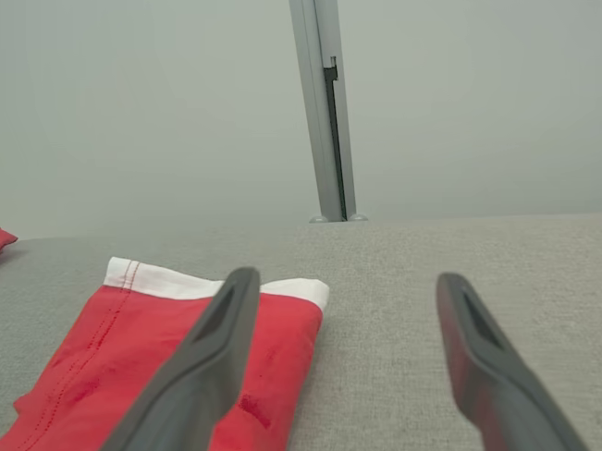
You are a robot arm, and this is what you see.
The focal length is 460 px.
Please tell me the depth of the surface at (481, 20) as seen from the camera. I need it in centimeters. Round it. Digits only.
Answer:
61
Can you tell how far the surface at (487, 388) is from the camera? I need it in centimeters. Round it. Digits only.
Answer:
7
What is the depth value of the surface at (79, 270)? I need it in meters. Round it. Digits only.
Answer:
0.46
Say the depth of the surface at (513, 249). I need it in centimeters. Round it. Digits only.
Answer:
37
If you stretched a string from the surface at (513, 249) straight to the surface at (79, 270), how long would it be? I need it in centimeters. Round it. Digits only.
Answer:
41
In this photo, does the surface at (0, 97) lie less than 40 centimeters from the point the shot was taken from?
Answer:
No
